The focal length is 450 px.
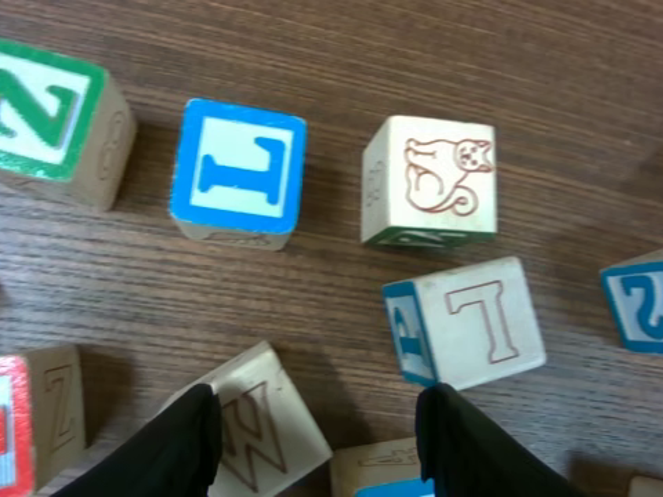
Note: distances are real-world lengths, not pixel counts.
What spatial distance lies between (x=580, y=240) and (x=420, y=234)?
0.07m

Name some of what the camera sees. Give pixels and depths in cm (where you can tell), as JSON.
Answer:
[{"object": "cat cube", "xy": [431, 181], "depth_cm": 11.5}, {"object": "blue-edged cube", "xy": [387, 486]}, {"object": "table", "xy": [299, 57], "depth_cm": 14.7}, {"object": "pale engraved cube", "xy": [271, 416], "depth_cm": 10.3}]

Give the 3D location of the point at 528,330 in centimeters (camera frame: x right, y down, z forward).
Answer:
(5.0, 2.1, 11.4)

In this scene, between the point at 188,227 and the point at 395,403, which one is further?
the point at 395,403

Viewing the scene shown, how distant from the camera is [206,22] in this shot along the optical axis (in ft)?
0.47

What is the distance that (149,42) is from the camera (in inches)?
5.47

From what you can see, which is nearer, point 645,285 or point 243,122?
point 243,122

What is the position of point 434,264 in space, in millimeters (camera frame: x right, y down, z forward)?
(33, 5, 145)

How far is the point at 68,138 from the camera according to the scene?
0.333ft

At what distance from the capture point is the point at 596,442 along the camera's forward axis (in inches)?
5.87

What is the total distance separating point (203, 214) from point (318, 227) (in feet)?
0.14

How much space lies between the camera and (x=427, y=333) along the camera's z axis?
11.0 cm

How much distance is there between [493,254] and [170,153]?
0.11m

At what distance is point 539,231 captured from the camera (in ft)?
0.50

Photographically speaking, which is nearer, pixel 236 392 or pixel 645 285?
pixel 236 392

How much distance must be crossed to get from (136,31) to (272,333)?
0.339 ft

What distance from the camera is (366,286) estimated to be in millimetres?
140

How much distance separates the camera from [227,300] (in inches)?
5.26
